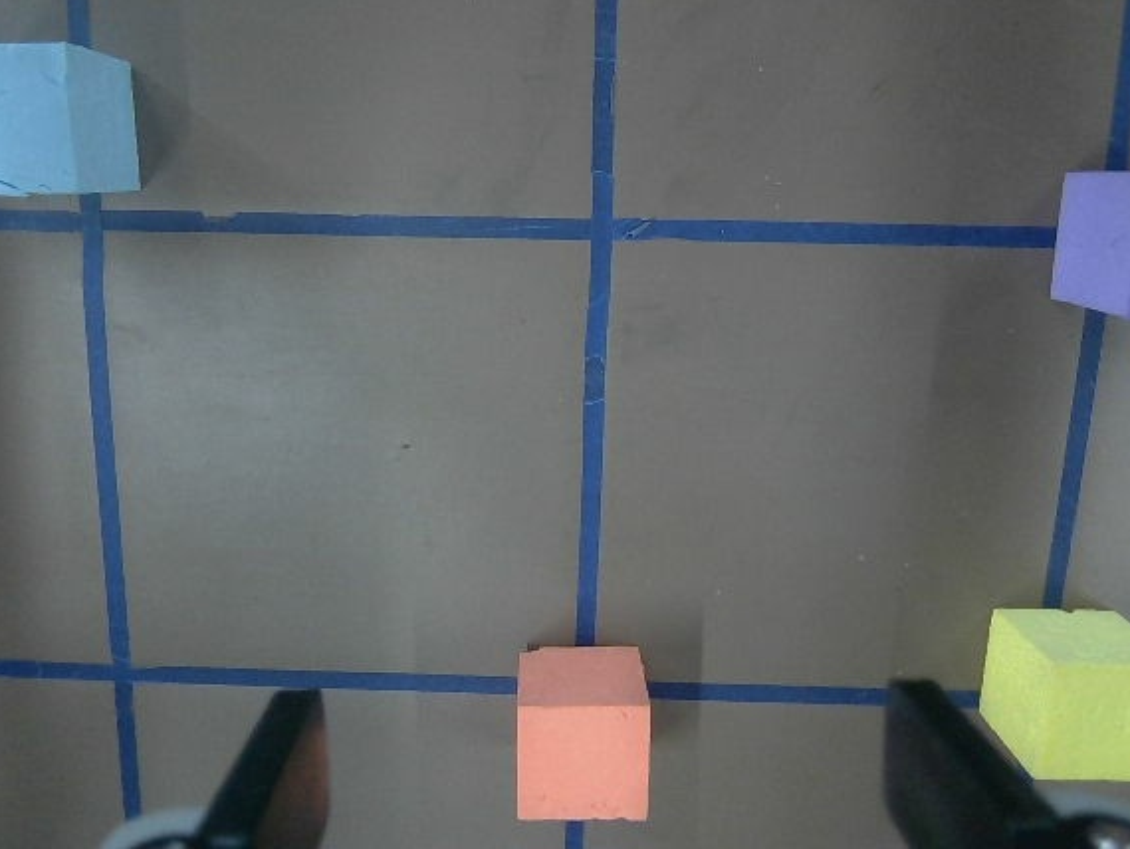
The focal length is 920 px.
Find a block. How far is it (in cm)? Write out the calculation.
Position in the image: (581, 695)
Edge pixels: (518, 733), (649, 733)
Size in the image = 649 − 518 = 131 px
Real size ≈ 5.9 cm
Depth = focal length × real size ÷ size in the image = 920 × 5.9 ÷ 131 = 41.4 cm
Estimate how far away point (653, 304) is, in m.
0.44
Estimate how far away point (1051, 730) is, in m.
0.41
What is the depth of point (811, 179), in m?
0.43
